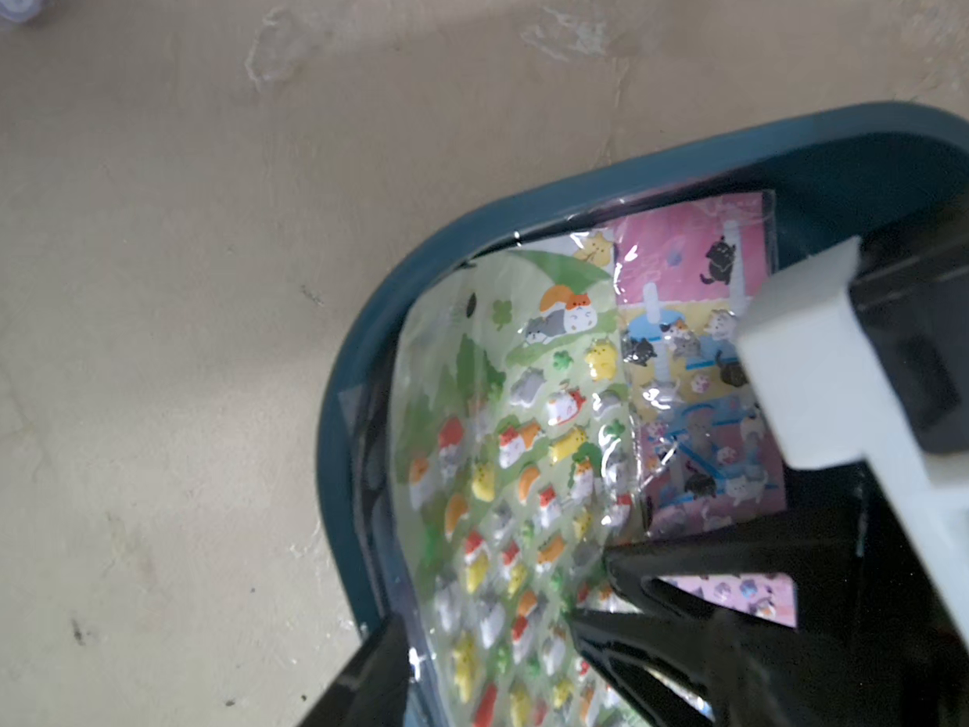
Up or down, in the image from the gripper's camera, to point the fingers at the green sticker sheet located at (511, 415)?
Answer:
up
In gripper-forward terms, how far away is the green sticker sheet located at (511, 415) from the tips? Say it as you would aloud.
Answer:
five centimetres
